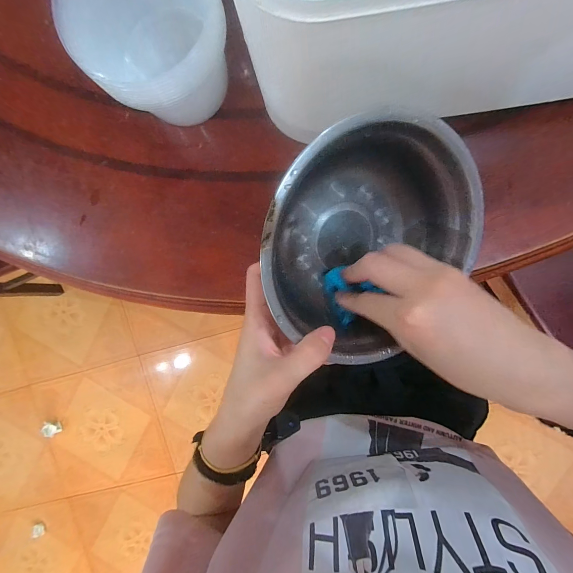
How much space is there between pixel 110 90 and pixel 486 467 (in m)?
0.49

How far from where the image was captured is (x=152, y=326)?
1.12 m

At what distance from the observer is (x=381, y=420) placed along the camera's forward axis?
0.36m

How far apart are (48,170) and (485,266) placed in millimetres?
454

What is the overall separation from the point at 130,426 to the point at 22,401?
0.46m

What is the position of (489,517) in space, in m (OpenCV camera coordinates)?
(0.149, 0.170, 0.202)

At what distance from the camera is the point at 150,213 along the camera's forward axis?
30.4 cm

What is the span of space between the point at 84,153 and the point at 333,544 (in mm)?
426

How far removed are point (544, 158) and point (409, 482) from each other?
318mm

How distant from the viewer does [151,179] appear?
0.30m

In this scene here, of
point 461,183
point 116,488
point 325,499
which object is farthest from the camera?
point 116,488

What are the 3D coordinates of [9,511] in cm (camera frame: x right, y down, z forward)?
(-124.4, 101.0, 126.3)

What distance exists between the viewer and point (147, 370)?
1.11 meters

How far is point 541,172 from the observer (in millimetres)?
269

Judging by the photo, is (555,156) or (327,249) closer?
(327,249)

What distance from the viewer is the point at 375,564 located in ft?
0.65

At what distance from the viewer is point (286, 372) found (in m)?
0.19

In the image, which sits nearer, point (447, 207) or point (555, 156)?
point (447, 207)

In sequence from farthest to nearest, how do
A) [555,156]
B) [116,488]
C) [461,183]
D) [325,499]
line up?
[116,488] → [555,156] → [325,499] → [461,183]

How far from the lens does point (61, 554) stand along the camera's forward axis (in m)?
1.15

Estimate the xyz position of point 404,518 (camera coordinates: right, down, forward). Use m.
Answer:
(0.093, 0.183, 0.217)

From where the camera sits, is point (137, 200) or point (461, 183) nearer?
point (461, 183)

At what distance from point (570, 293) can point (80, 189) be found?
955mm
